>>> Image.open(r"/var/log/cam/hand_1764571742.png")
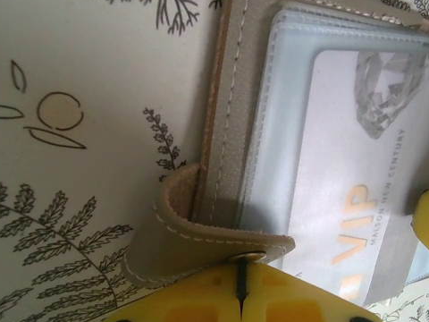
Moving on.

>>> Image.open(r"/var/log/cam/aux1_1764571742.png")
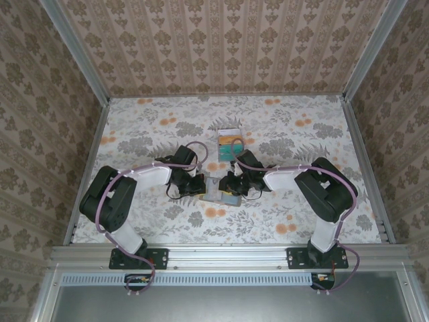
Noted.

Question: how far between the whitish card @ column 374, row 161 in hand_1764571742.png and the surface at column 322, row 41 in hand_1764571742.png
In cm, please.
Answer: 4.0

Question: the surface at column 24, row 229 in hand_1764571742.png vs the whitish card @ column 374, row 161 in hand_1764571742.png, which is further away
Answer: whitish card @ column 374, row 161 in hand_1764571742.png

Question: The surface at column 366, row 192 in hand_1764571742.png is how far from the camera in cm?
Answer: 9.9

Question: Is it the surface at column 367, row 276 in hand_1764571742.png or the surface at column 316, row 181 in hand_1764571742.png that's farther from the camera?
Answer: surface at column 367, row 276 in hand_1764571742.png

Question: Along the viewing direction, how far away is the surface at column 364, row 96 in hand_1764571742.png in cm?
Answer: 8.4

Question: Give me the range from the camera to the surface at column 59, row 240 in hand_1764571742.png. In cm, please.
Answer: 7.3

